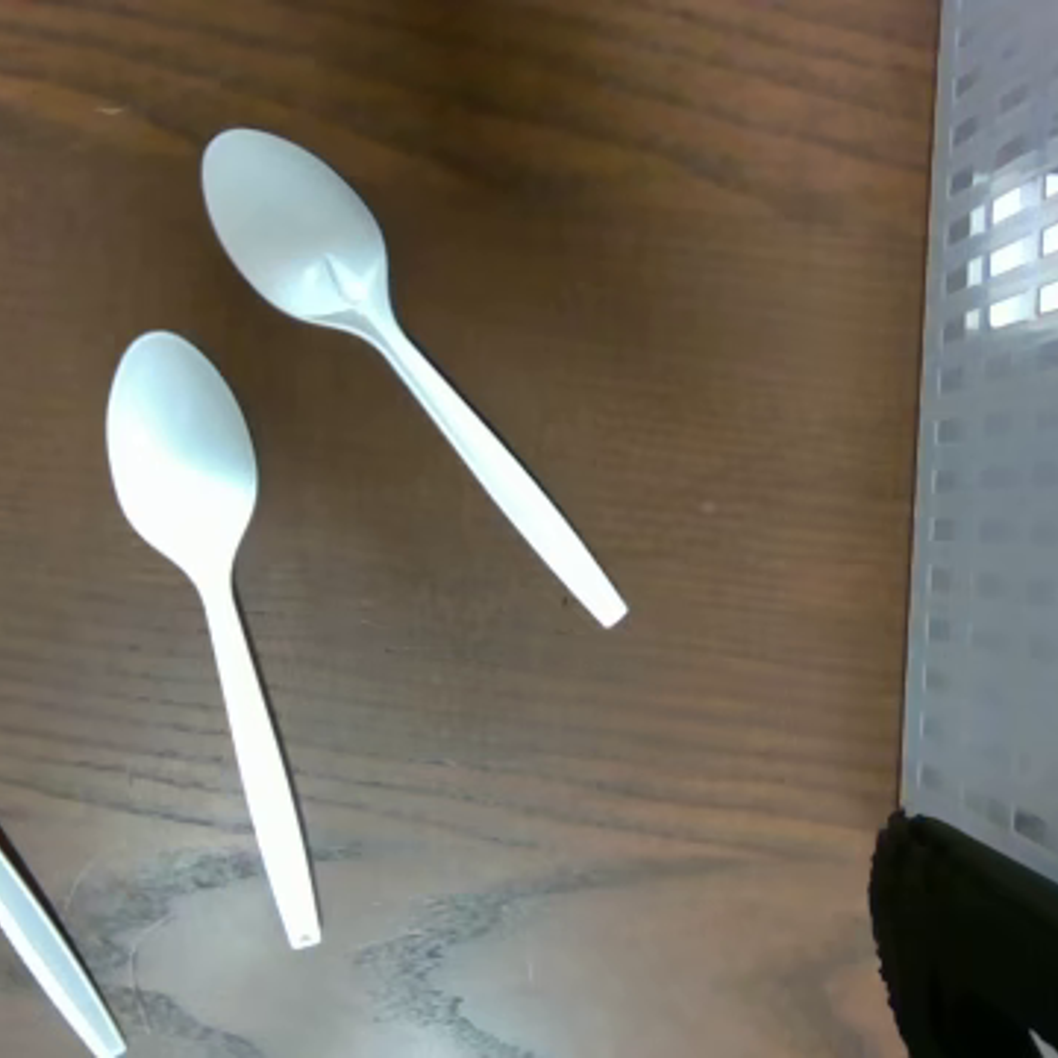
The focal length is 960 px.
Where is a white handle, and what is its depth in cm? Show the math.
Location: (248, 718)
Edge pixels: (217, 589), (306, 945)
Span in the image = sqrt((306 - 217)^2 + (945 - 589)^2) = 367 px
True span ≈ 10.0 cm
Distance from the camera = focal length * true span / span in the image = 960 * 10.0 / 367 = 26.2 cm
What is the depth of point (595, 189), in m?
0.26
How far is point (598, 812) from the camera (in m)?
0.27
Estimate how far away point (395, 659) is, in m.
0.26
